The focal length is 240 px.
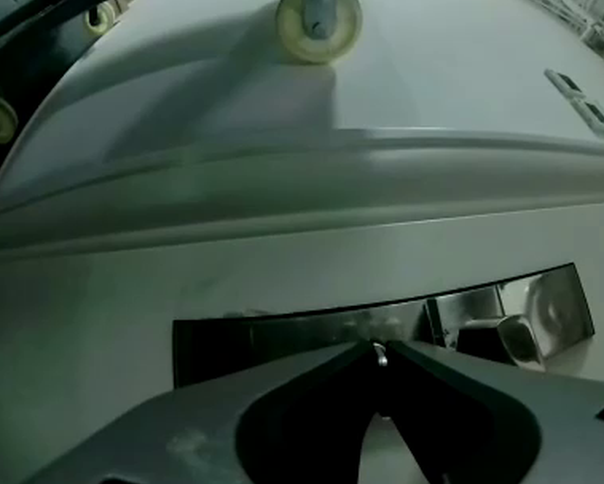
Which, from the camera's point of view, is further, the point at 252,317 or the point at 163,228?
the point at 163,228

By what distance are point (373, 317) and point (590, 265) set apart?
0.222 metres

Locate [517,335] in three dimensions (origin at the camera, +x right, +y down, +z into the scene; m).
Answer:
(0.095, 0.047, 0.079)

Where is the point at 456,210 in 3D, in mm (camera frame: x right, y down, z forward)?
(129, -25, 173)

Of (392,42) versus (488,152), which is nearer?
(488,152)

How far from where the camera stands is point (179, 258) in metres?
0.190

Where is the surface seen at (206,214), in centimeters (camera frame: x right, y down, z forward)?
(-8.1, -2.2, 20.7)

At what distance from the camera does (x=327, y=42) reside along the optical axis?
0.918 feet

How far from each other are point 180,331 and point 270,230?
0.096 metres

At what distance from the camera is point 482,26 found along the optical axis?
1.219ft

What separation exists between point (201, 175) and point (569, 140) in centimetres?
45.2

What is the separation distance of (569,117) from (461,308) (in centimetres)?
46.4

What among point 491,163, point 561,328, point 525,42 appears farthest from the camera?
point 525,42

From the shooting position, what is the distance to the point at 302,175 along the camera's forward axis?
0.209 m

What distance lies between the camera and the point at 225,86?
1.074 ft

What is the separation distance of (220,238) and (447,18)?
0.724 meters

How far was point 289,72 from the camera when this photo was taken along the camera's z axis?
0.322 meters

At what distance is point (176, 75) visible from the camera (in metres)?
0.368

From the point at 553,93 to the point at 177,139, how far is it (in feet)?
2.168

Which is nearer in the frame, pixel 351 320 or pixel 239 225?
pixel 351 320

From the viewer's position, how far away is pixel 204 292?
0.174 metres

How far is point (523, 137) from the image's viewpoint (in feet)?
0.618

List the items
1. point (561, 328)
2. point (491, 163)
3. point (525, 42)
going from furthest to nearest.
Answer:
point (525, 42)
point (491, 163)
point (561, 328)
